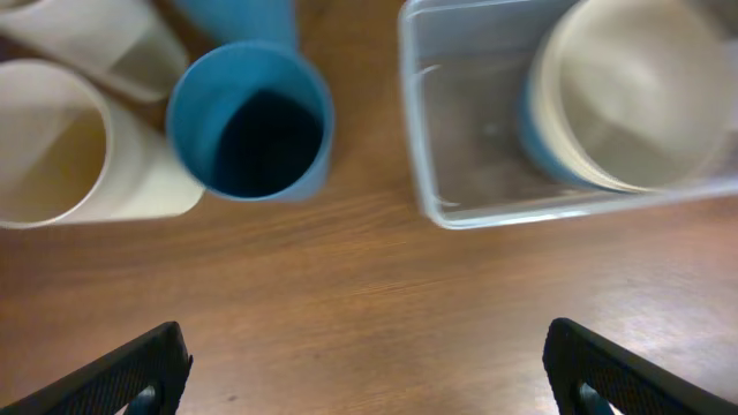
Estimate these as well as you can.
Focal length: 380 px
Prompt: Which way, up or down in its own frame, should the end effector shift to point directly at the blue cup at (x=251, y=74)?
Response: Up

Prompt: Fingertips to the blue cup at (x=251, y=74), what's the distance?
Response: 20.7 cm

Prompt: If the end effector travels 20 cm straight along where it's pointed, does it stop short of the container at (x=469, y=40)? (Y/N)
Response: Y

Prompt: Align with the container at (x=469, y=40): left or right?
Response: Right

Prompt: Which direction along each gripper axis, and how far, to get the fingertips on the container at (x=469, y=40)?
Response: Right 9.7 cm / up 5.9 cm / forward 32.9 cm

